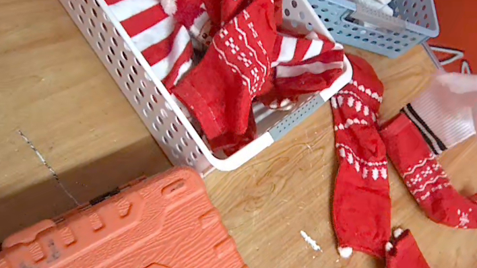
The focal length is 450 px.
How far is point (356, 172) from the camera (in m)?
0.55
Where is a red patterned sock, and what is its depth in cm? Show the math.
Location: (360, 195)
Opposite edges: (358, 58), (362, 251)
Size in pixels = √((362 - 358)² + (251 - 58)²) = 193 px
True size ≈ 24.7 cm
Distance = focal length · true size / size in pixels = 450 · 24.7 / 193 = 57.6 cm
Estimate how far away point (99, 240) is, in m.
0.33
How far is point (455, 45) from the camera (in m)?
0.80
